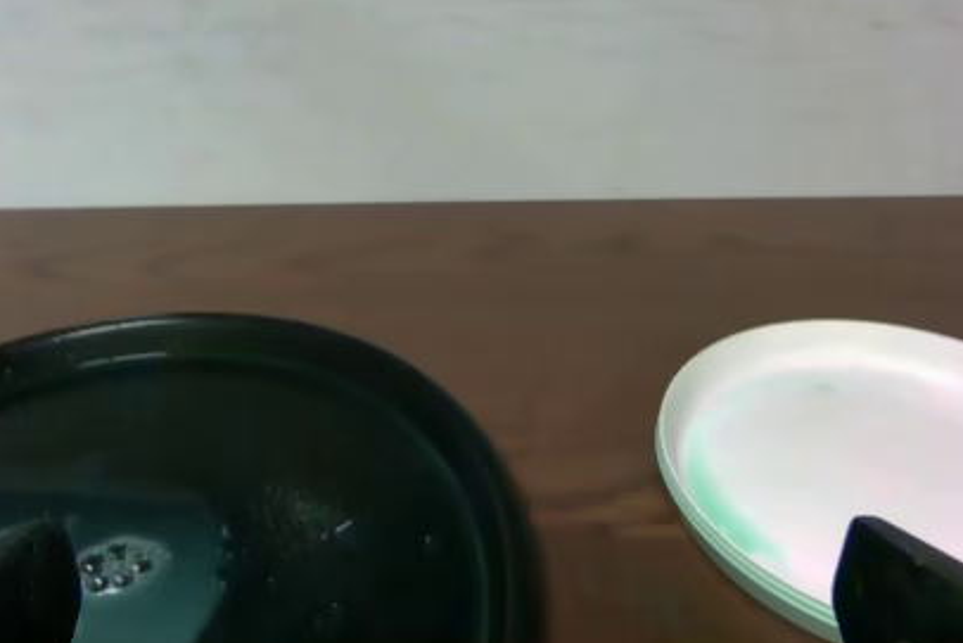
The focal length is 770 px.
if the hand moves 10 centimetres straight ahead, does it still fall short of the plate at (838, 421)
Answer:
yes
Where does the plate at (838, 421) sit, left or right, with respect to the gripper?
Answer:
right
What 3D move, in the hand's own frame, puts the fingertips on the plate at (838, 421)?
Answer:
right: 18.0 centimetres, down: 12.5 centimetres, forward: 22.8 centimetres
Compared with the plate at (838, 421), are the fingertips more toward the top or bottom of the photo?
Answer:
bottom
